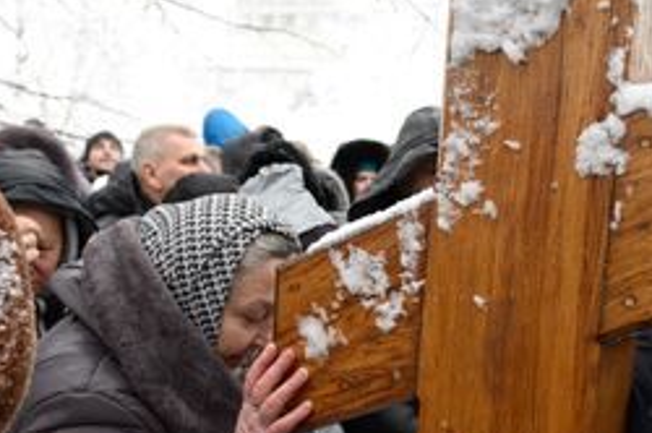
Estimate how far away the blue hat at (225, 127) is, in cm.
578.9
